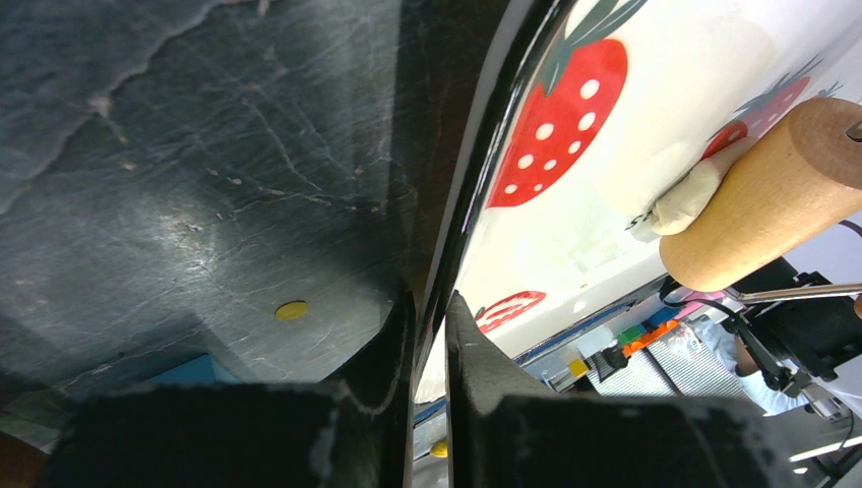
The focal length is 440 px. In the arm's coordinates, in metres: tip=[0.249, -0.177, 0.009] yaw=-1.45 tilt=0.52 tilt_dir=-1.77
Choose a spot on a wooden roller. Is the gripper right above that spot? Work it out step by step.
Wooden roller: pixel (788, 192)
Where the gripper would land: (426, 291)
Error right in the picture ≈ 0.130 m
Error up in the picture ≈ 0.012 m
Picture right, in the arm's axes = (cos(yaw), sin(yaw)) = (cos(-1.45), sin(-1.45)) = (0.121, -0.993)
Picture up, in the arm's axes = (-sin(yaw), cos(yaw)) = (0.993, 0.121)
Move = error right × picture right + error up × picture up = 0.130 × (0.121, -0.993) + 0.012 × (0.993, 0.121) = (0.028, -0.128) m
New position = tip + move = (0.249, -0.177) + (0.028, -0.128) = (0.277, -0.305) m
Length of the move = √(0.028² + (-0.128)²) = 0.131 m
Lined up (within 0.02 m)? 0.131 ≥ 0.02, so no
